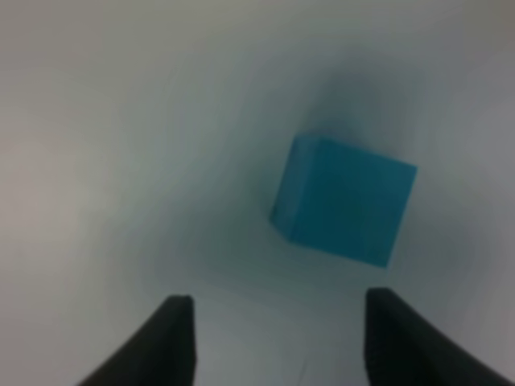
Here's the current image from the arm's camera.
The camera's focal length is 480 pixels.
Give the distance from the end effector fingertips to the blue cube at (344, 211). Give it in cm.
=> 6.7cm.
